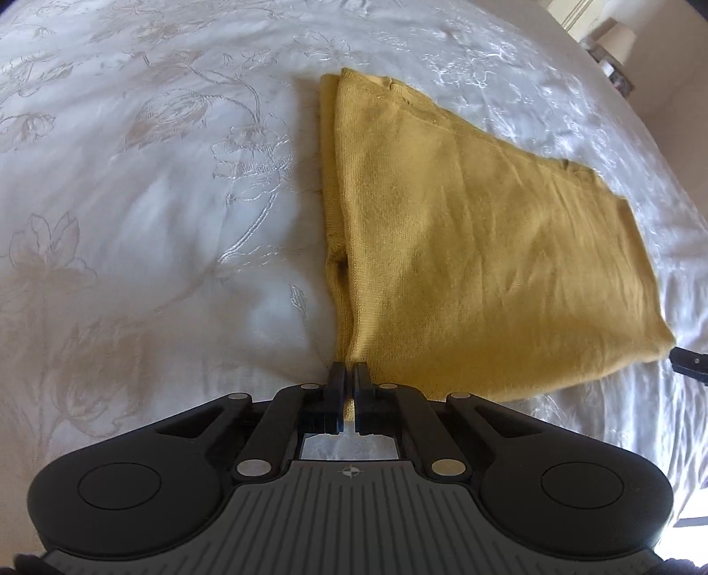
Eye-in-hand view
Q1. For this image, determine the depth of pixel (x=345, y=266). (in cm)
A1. 16.8 cm

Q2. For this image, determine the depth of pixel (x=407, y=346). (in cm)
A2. 16.1 cm

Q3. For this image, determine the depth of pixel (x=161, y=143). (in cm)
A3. 15.4 cm

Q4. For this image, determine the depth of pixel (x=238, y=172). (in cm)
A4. 16.5 cm

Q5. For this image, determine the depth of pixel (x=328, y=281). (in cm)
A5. 16.3 cm

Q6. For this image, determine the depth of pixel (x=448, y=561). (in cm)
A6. 3.6 cm

